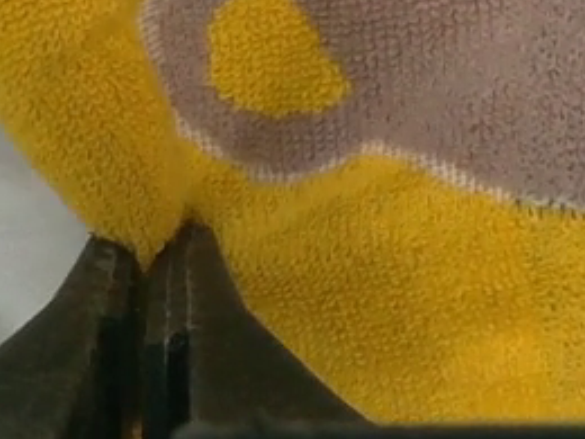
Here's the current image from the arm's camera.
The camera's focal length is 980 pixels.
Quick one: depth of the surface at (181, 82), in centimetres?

The camera is 13.6 centimetres from the surface at (181, 82).

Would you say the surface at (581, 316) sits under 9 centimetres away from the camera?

no

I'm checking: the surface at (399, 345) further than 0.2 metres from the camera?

no

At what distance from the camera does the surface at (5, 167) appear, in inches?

It's about 5.7 inches away.

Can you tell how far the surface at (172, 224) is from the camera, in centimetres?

Somewhere near 14.0 centimetres.

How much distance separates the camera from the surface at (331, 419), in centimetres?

8.1 centimetres, roughly.

